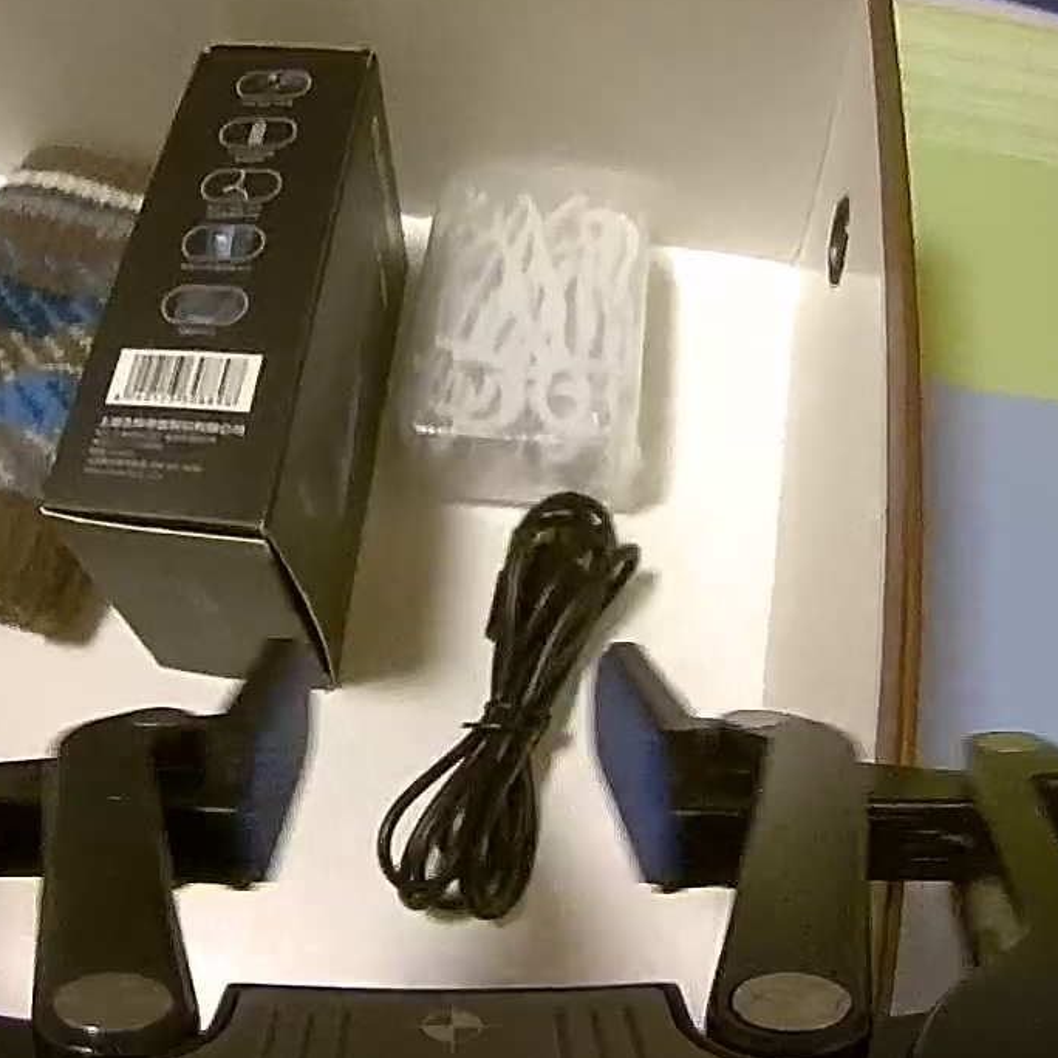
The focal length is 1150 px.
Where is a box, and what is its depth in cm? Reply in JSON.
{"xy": [217, 455], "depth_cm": 20.4}
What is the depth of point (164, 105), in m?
0.317
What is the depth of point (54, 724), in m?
0.256
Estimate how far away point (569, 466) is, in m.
0.268
